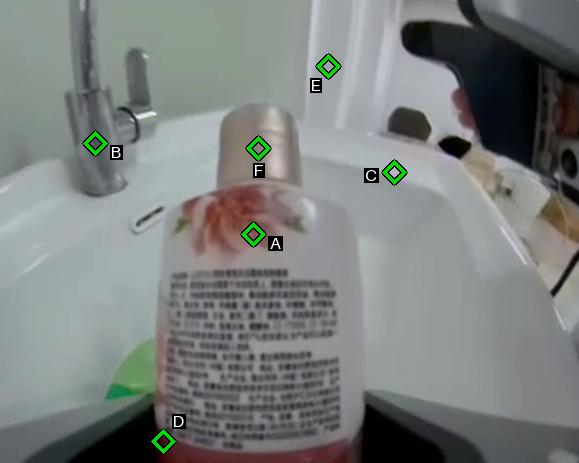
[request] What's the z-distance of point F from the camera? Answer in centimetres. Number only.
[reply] 10.0
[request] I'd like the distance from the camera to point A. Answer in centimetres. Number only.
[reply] 7.6
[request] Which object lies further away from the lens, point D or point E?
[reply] point E
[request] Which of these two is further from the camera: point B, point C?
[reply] point C
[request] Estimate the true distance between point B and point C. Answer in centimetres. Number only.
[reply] 41.5
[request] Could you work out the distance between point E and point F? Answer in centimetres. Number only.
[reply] 138.7
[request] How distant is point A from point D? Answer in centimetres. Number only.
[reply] 7.8
